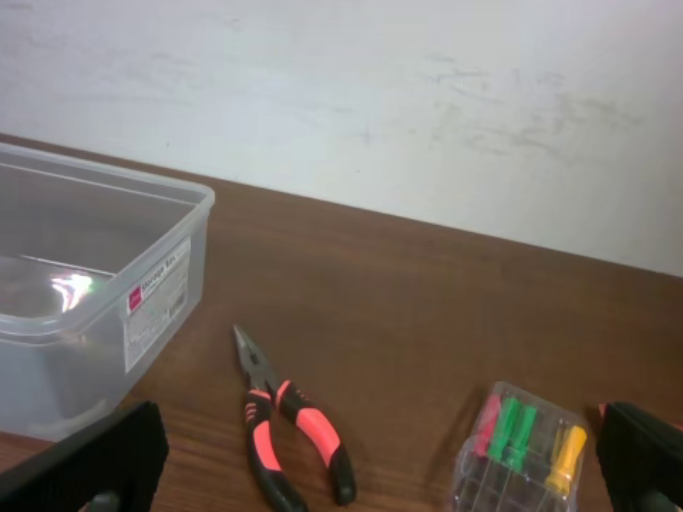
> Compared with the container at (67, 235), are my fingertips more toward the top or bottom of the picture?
bottom
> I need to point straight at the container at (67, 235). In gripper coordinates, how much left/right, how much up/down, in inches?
10.6 to the left and 3.0 down
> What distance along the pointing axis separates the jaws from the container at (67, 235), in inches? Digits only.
11.4
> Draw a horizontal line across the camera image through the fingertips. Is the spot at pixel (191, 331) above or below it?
above
